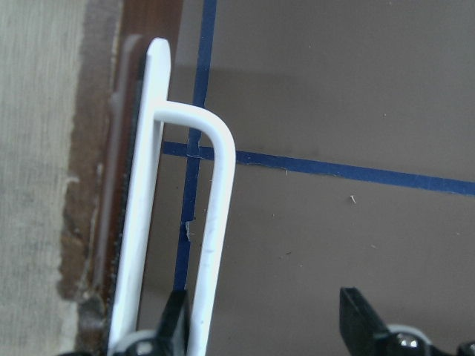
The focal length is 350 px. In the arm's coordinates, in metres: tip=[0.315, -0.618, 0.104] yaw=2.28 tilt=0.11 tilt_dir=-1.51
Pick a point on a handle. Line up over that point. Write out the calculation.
Handle: at (157, 111)
Spot straight below the gripper: (267, 246)
Gap right in the picture ≈ -0.033 m
Gap up in the picture ≈ 0.083 m
Picture right, in the arm's axes = (cos(yaw), sin(yaw)) = (cos(2.28), sin(2.28)) = (-0.651, 0.759)
Picture up, in the arm's axes = (-sin(yaw), cos(yaw)) = (-0.759, -0.651)
Move = gap right × picture right + gap up × picture up = -0.033 × (-0.651, 0.759) + 0.083 × (-0.759, -0.651) = (-0.042, -0.079) m
New position = tip + move = (0.315, -0.618) + (-0.042, -0.079) = (0.273, -0.697) m
Distance to move = √((-0.042)² + (-0.079)²) = 0.089 m
Already lined up (within 0.02 m)? 0.089 ≥ 0.02, so no
